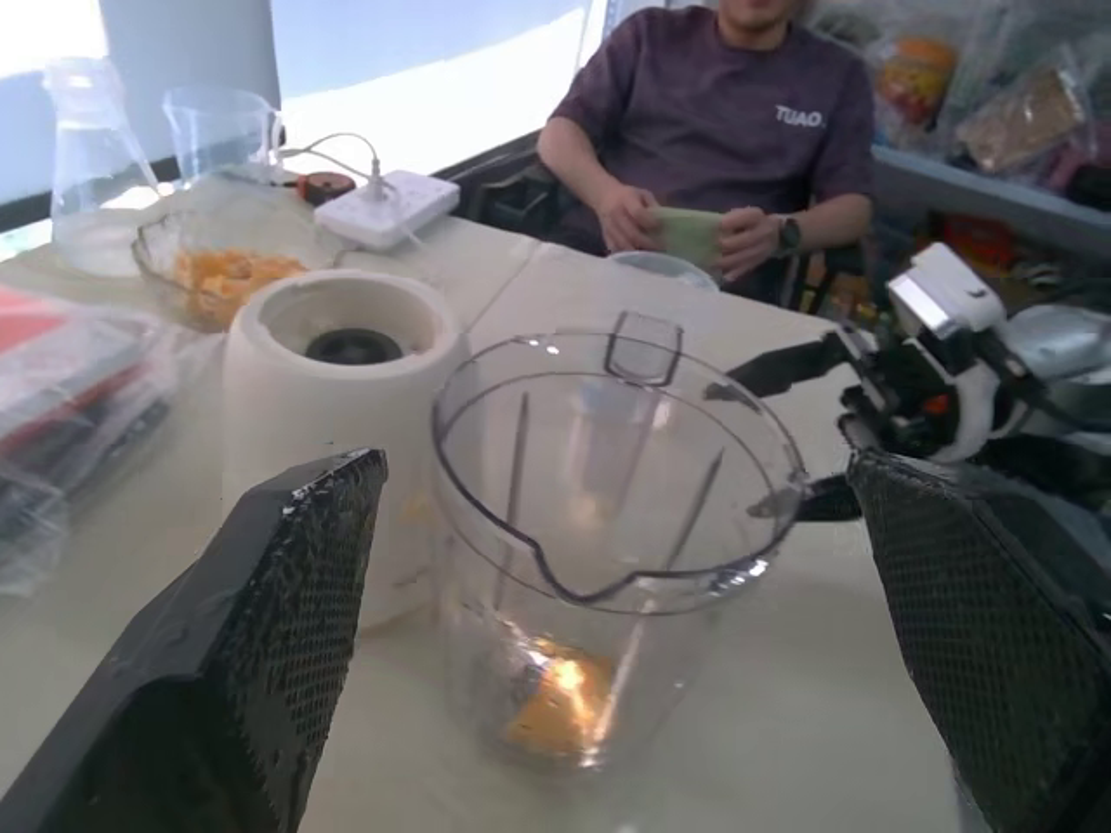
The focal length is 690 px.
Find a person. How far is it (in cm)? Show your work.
Pixel: (729, 113)
Edge pixels: (539, 151), (870, 151)
Span in the image = 870 - 539 = 331 px
Real span ≈ 53.6 cm
Distance = focal length × real span / span in the image = 690 × 53.6 / 331 = 111.7 cm
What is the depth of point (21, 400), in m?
0.357
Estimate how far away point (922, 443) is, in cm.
33.6
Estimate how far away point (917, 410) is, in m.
0.334
